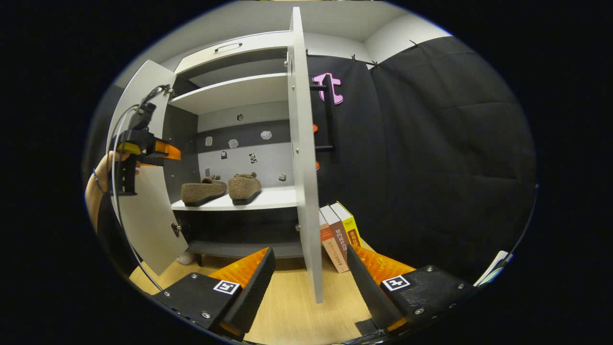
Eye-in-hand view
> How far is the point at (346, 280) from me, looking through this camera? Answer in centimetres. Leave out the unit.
40.3
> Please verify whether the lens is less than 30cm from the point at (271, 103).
no
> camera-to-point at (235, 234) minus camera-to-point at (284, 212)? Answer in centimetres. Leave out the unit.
-14.8
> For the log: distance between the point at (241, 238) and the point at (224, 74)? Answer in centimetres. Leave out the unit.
85.3
